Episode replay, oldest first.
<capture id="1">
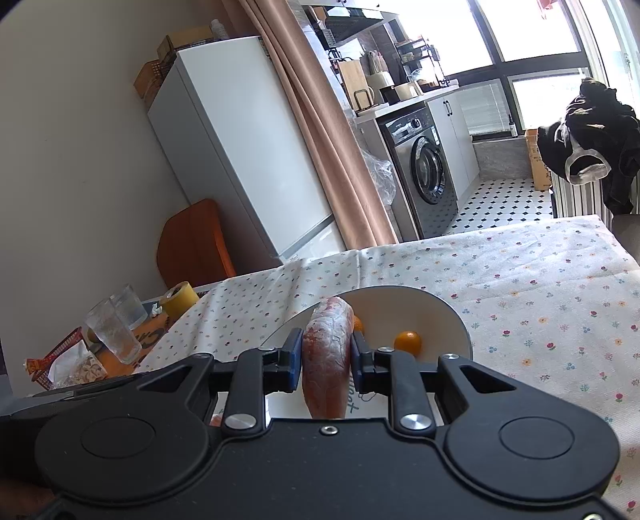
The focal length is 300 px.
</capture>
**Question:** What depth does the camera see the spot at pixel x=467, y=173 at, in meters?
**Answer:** 2.125

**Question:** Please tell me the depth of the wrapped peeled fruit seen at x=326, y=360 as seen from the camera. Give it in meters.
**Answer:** 0.110

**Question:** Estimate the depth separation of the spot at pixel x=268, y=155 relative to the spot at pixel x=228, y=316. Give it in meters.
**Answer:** 0.545

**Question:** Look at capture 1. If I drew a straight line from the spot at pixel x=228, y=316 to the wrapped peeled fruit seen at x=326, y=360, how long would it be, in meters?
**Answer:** 0.397

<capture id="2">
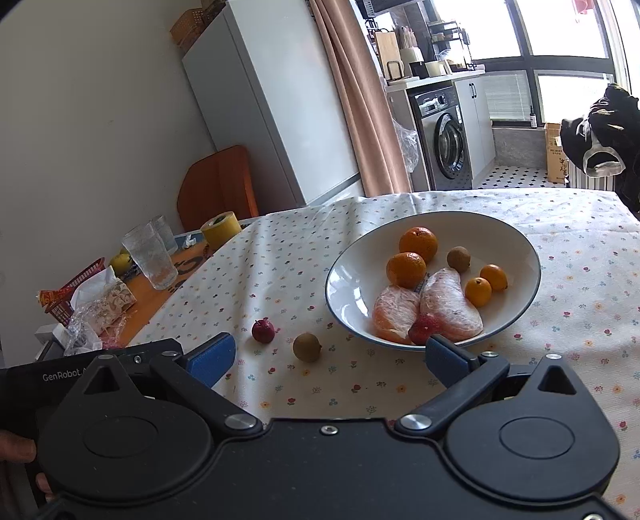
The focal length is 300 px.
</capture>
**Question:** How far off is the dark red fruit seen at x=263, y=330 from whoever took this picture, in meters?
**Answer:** 0.294

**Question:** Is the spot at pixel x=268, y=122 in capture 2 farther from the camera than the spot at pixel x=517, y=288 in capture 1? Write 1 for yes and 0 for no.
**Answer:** 1

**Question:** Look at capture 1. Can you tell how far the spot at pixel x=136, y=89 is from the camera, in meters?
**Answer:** 1.039

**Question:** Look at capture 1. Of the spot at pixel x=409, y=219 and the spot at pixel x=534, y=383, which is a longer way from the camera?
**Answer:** spot at pixel x=409, y=219

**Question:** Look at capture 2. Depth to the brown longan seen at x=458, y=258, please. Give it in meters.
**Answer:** 0.277

